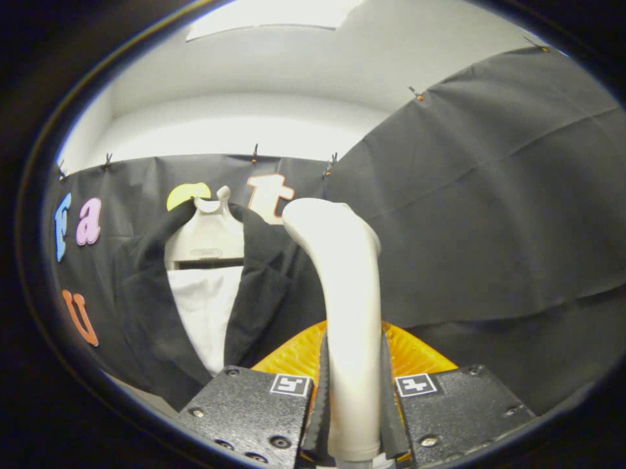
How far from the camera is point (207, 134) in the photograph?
2.866ft

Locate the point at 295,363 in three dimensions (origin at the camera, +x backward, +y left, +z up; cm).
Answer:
(-8.6, 1.3, -7.3)

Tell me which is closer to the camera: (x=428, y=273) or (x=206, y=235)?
(x=206, y=235)

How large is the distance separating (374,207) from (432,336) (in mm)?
464

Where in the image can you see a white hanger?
(206,234)

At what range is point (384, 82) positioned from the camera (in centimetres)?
131.9

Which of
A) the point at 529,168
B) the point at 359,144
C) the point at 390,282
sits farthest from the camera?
the point at 359,144

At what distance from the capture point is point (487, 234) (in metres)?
0.300

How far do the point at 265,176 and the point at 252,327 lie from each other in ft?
2.579

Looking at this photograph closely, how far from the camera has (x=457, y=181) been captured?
1.170ft

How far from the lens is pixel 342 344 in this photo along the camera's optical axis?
0.099m

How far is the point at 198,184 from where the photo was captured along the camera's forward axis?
0.732 metres

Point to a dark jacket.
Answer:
[150,306]

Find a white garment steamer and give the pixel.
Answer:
(343, 286)

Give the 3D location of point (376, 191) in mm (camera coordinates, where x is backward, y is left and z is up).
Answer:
(-607, -189, 151)

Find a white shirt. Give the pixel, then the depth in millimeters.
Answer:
(206, 306), 235 millimeters

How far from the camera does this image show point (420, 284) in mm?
451

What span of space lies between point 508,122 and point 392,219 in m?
0.428

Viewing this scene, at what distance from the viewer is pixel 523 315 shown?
210 mm

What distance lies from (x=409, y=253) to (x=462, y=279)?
162 mm

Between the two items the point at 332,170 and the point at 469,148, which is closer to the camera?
the point at 469,148
